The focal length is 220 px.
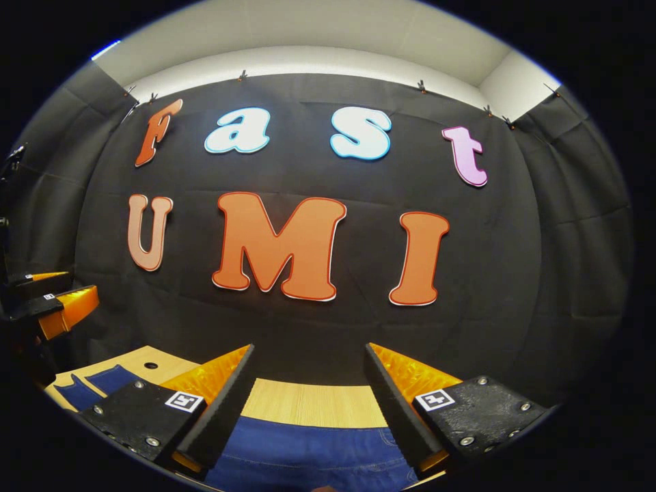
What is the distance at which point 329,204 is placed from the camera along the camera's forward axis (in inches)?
23.82

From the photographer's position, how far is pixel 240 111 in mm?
578

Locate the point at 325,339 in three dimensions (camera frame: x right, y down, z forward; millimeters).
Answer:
(-2, 335, 634)

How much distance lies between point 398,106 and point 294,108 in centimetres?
37.1

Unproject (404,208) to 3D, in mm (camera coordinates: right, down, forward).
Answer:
(230, -127, 625)

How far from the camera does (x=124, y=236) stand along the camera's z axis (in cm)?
50.4

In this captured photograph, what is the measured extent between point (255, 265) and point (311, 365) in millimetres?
427

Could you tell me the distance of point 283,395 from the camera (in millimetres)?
553

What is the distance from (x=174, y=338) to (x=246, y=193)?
2.061 feet

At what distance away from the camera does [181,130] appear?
1.832 ft

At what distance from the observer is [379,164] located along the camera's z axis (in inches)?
24.33

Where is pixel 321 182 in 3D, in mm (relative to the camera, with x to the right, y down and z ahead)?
(-16, -208, 611)

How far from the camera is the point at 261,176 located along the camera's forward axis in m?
0.595

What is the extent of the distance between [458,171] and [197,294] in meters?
0.989

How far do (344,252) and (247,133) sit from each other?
527 mm

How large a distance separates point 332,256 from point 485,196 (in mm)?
625

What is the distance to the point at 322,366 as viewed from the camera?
25.22 inches

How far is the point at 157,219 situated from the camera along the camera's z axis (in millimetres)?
544
